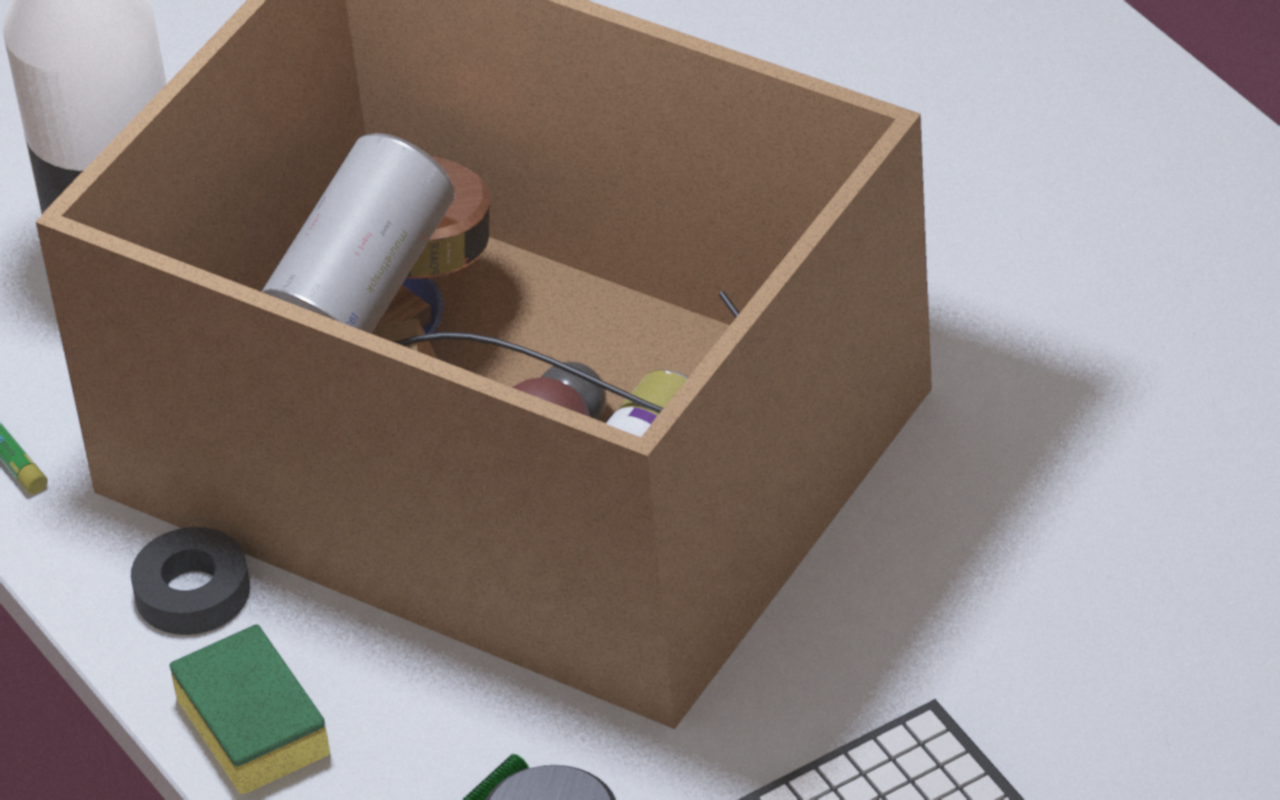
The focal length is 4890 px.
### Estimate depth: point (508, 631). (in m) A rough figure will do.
Point (508, 631) sits about 2.8 m away.

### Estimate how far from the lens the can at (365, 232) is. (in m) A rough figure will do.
About 2.8 m.

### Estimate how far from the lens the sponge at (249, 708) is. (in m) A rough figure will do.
Looks like 2.7 m.

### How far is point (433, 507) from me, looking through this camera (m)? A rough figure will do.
Depth: 2.7 m.

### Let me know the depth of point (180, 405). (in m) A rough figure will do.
Around 2.8 m.

